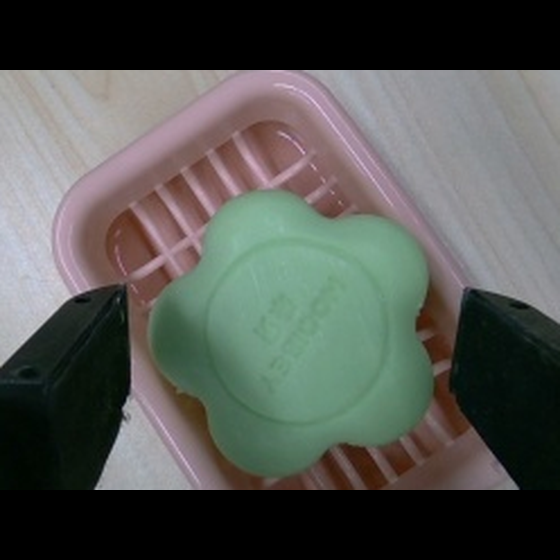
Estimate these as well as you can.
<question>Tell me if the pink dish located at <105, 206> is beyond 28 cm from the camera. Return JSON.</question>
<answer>{"answer": false}</answer>
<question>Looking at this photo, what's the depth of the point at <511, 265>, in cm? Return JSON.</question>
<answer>{"answer_cm": 15}</answer>
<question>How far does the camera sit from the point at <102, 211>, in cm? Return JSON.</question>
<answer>{"answer_cm": 13}</answer>
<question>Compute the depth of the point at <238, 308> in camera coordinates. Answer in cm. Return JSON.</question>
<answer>{"answer_cm": 10}</answer>
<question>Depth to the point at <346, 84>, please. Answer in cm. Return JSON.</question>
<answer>{"answer_cm": 16}</answer>
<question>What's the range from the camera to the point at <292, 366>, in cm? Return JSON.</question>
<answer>{"answer_cm": 10}</answer>
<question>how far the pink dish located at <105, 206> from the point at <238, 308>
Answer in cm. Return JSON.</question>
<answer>{"answer_cm": 5}</answer>
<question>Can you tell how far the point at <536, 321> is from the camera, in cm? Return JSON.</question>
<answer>{"answer_cm": 8}</answer>
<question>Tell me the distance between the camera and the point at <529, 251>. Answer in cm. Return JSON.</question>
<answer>{"answer_cm": 15}</answer>
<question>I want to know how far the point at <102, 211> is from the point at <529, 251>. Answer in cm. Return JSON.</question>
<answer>{"answer_cm": 13}</answer>
